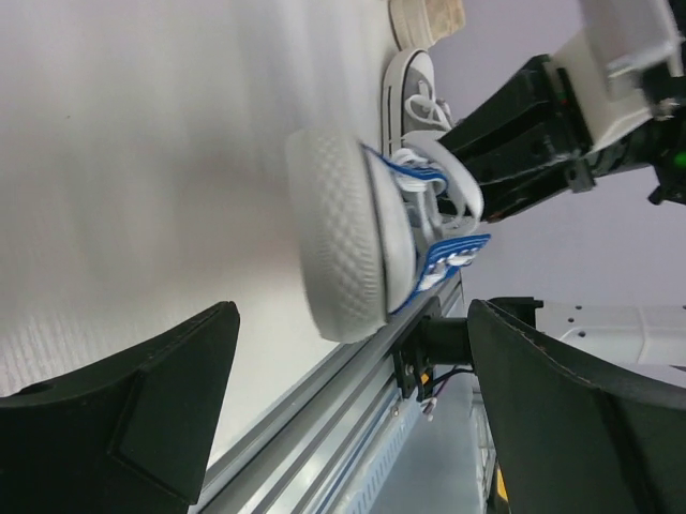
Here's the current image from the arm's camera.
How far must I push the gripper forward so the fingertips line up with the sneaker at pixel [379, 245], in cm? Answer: approx. 1.0 centimeters
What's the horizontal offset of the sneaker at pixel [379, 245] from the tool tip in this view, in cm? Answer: 0.9 centimeters right
